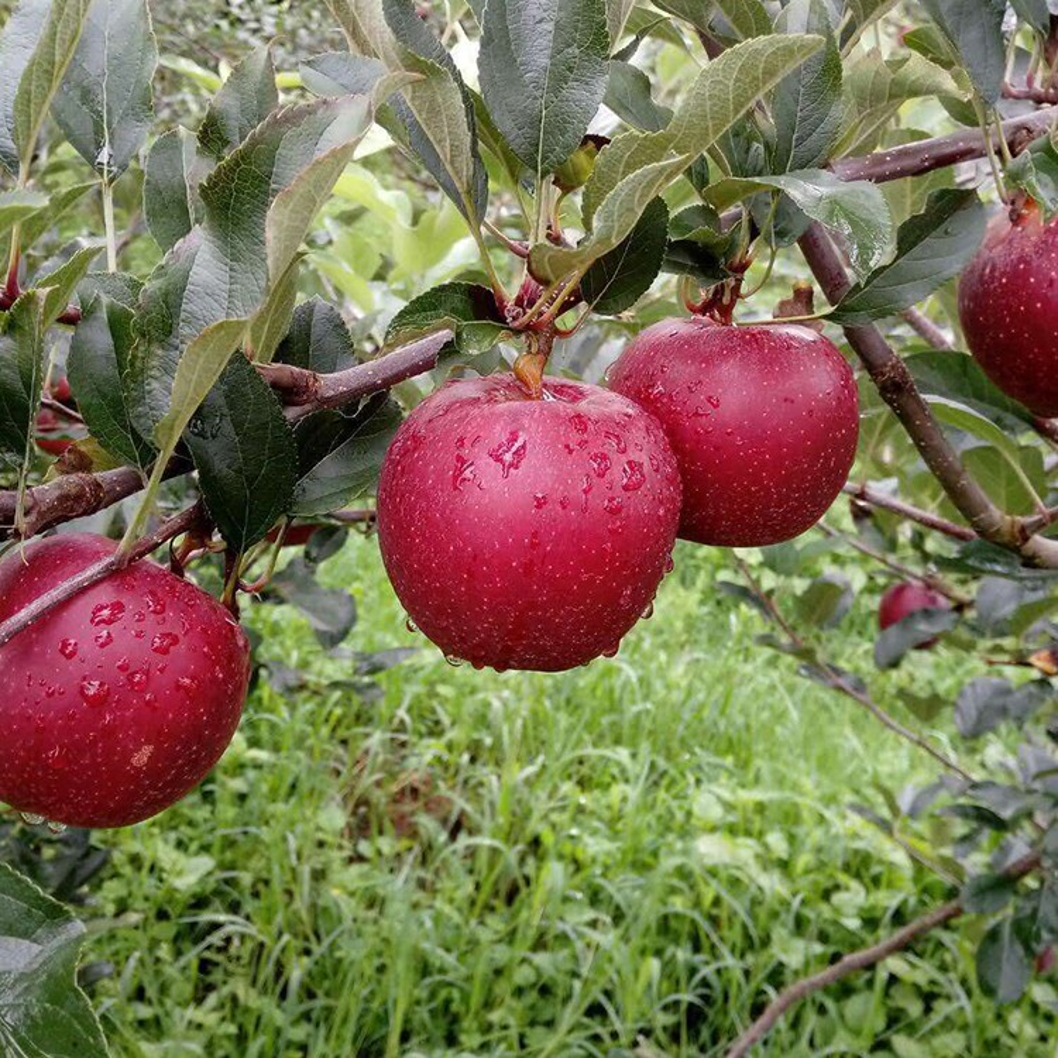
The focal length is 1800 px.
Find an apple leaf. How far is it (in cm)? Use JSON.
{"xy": [919, 258], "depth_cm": 50.9}
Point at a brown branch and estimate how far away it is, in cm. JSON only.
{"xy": [845, 686], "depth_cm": 101.0}
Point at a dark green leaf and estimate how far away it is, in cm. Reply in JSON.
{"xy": [243, 454], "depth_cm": 46.1}
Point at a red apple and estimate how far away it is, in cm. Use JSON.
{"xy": [528, 521], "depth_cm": 43.5}
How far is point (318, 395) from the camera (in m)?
0.480
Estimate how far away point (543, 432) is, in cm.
43.8
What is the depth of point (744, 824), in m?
1.359
